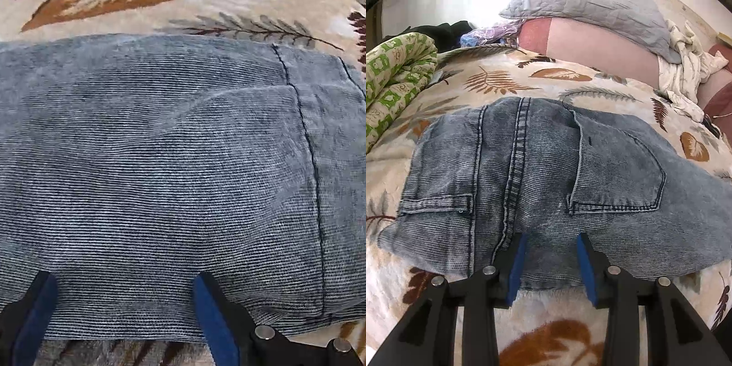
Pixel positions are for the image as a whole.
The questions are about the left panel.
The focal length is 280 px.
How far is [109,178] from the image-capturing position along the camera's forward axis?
11.8 centimetres

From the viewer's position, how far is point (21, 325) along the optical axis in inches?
2.53

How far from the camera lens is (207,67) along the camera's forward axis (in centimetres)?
14.4

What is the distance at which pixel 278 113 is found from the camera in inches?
5.38

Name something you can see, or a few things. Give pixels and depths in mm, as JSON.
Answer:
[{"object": "stitched hem", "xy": [358, 179], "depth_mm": 124}, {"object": "jeans", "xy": [71, 155], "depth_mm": 120}]

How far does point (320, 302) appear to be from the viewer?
107mm

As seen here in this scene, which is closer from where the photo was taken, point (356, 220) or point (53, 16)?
point (356, 220)

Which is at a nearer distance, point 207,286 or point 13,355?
point 13,355

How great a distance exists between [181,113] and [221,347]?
0.336 feet

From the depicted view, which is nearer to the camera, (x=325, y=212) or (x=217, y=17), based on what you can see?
(x=325, y=212)

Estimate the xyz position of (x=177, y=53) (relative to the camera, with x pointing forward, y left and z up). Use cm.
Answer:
(14.4, 0.0, 7.1)

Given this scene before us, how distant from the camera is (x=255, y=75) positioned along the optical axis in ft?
0.482

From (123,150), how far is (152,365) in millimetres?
97

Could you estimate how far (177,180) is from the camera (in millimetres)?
121

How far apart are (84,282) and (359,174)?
0.464 ft

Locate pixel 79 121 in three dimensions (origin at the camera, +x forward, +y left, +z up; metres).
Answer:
(0.127, 0.049, 0.031)

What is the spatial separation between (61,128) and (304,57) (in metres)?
0.155

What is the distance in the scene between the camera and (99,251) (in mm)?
107
